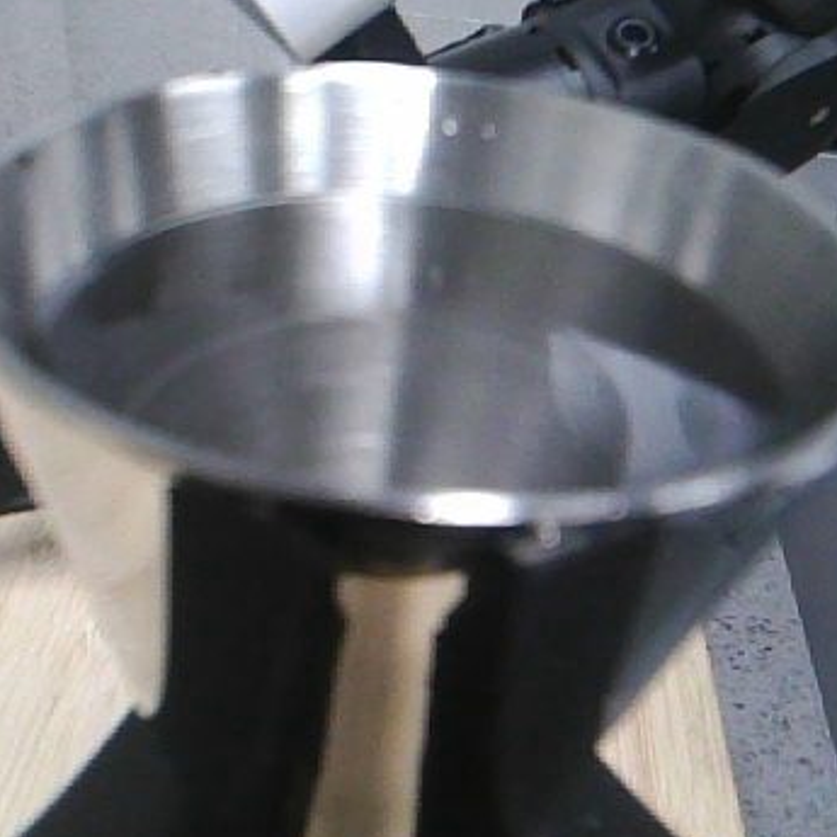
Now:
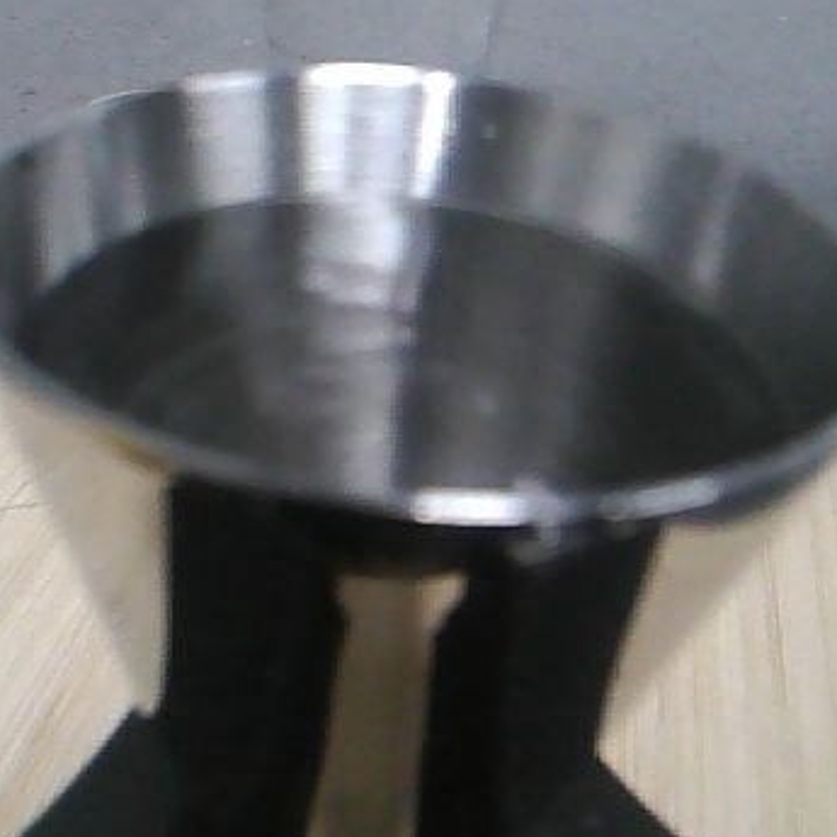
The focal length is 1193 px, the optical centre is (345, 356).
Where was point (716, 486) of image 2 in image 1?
on the gripper
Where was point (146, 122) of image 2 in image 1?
on the gripper
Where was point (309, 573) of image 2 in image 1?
on the gripper
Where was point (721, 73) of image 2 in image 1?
hidden
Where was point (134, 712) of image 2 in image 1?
on the gripper
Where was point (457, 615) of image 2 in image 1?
on the gripper
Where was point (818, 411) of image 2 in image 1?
on the gripper
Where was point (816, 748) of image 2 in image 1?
out of view
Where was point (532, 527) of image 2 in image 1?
on the gripper
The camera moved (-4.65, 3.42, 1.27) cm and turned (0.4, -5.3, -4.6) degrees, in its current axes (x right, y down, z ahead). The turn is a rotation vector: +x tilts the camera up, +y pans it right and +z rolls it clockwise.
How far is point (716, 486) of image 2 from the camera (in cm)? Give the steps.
Same point in image 1: it moves with the camera, so can't triangulate
Depth: about 6.3 cm
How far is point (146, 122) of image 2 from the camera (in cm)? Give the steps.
Same point in image 1: it moves with the camera, so can't triangulate
Depth: about 10.2 cm
